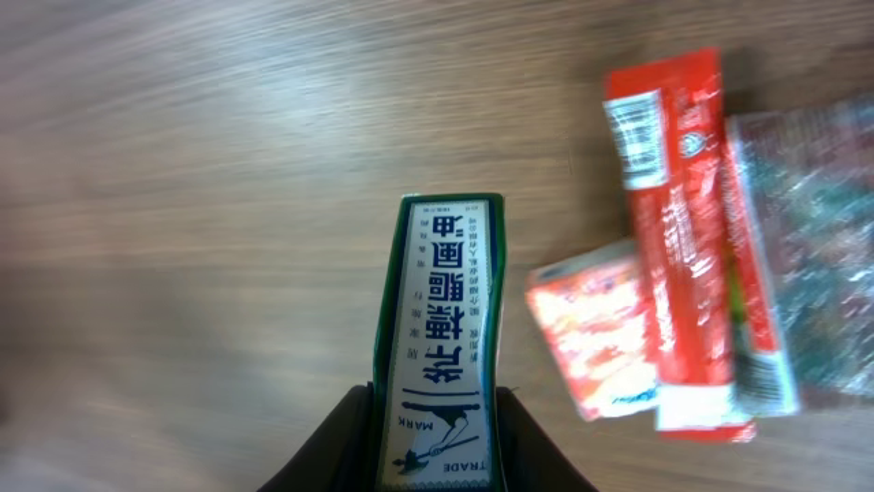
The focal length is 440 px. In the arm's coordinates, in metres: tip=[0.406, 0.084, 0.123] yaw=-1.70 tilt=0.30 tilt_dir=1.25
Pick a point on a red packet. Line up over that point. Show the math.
Red packet: at (663, 107)
Spot straight below the gripper: (514, 220)
Gap right in the picture: about 0.052 m
Gap up in the picture: about 0.056 m
Picture right, in the arm's axes = (cos(yaw), sin(yaw)) = (cos(-1.70), sin(-1.70)) = (-0.129, -0.992)
Picture up, in the arm's axes = (-sin(yaw), cos(yaw)) = (0.992, -0.129)
Move = gap right * picture right + gap up * picture up = 0.052 * (-0.129, -0.992) + 0.056 * (0.992, -0.129) = (0.049, -0.059) m
Target = tip + move = (0.406, 0.084) + (0.049, -0.059) = (0.455, 0.025) m
Length of the move = sqrt(0.049^2 + (-0.059)^2) = 0.077 m
Lined up already (within 0.02 m)? 0.077 >= 0.02, so no
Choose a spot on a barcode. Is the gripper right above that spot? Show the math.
Barcode: at (632, 111)
Spot straight below the gripper: (514, 220)
Gap right in the picture: about 0.042 m
Gap up in the picture: about 0.054 m
Picture right, in the arm's axes = (cos(yaw), sin(yaw)) = (cos(-1.70), sin(-1.70)) = (-0.129, -0.992)
Picture up, in the arm's axes = (-sin(yaw), cos(yaw)) = (0.992, -0.129)
Move = gap right * picture right + gap up * picture up = 0.042 * (-0.129, -0.992) + 0.054 * (0.992, -0.129) = (0.048, -0.049) m
Target = tip + move = (0.406, 0.084) + (0.048, -0.049) = (0.454, 0.035) m
Length of the move = sqrt(0.048^2 + (-0.049)^2) = 0.069 m
Lined up (within 0.02 m)? 0.069 >= 0.02, so no
